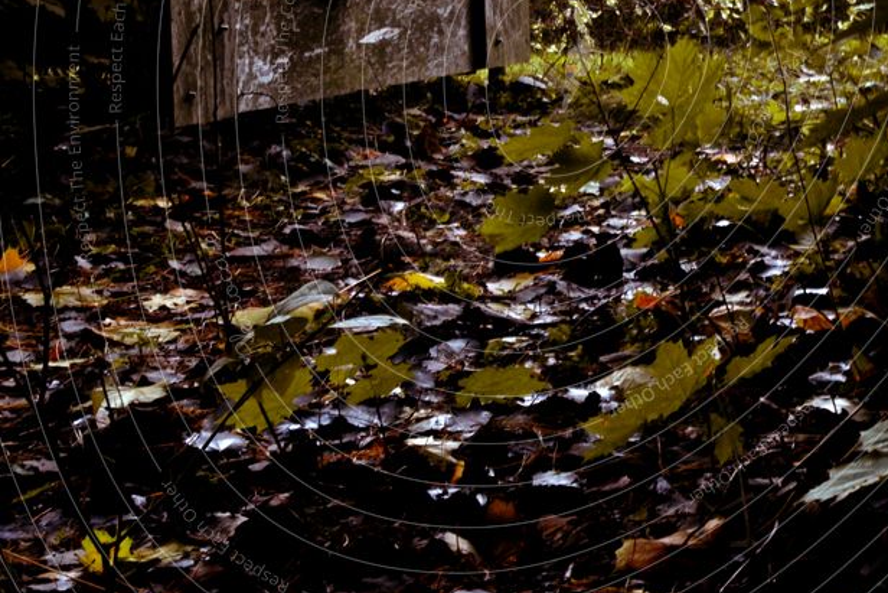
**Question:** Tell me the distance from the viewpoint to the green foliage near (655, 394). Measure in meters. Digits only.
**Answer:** 1.65

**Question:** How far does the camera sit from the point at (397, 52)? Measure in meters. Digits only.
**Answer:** 4.41

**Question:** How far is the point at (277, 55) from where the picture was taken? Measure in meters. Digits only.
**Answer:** 4.03

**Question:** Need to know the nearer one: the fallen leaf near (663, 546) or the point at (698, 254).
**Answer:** fallen leaf near (663, 546)

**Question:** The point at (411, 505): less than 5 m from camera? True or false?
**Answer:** True

